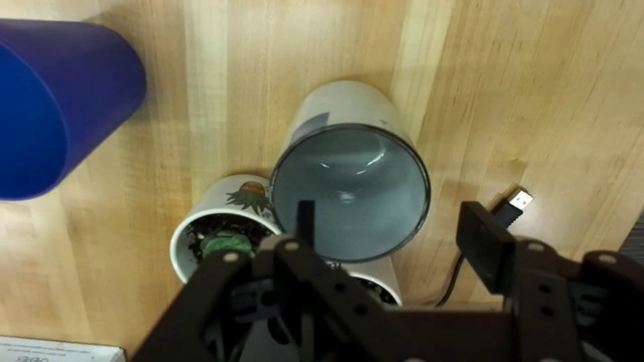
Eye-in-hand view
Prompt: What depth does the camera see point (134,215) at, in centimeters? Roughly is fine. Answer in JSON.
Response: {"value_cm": 31}

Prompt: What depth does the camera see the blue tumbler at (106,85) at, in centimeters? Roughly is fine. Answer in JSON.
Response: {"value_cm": 21}

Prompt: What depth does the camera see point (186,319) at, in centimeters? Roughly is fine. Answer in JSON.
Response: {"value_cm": 9}

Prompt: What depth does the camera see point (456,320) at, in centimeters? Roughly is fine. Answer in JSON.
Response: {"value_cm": 9}

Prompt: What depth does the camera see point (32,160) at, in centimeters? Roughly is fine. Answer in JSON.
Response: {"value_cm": 21}

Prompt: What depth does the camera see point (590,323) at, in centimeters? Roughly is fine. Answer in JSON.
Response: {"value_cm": 11}

